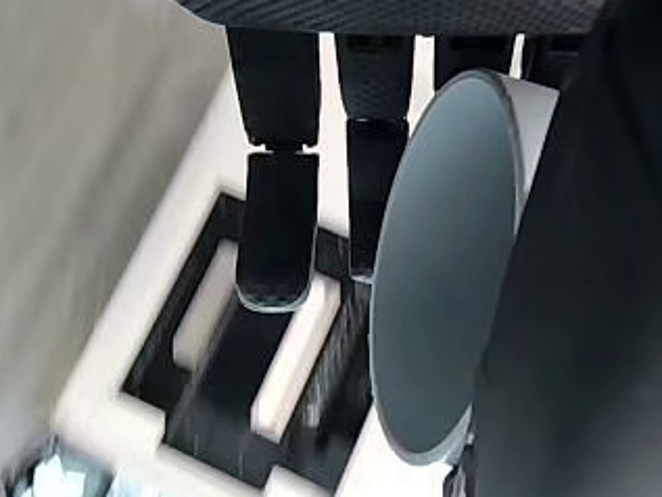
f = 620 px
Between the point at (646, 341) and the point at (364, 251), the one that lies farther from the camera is the point at (364, 251).
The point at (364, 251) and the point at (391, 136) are 3.3 cm apart.
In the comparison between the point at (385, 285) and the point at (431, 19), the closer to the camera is the point at (431, 19).
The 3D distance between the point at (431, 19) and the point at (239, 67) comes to 5.5 cm.
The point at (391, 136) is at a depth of 16.5 cm.
